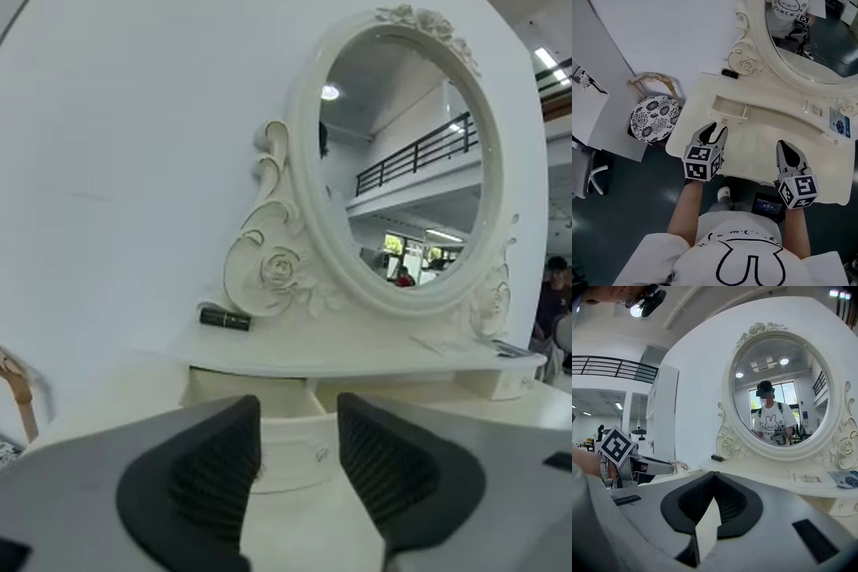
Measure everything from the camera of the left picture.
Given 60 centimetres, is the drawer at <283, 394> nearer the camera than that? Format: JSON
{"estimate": true}
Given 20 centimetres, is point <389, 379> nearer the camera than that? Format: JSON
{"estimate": false}
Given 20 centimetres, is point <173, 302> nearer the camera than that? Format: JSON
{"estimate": false}
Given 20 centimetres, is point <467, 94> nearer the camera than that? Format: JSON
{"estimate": false}
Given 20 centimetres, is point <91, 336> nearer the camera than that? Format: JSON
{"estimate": false}
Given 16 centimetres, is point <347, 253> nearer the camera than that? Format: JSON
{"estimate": false}
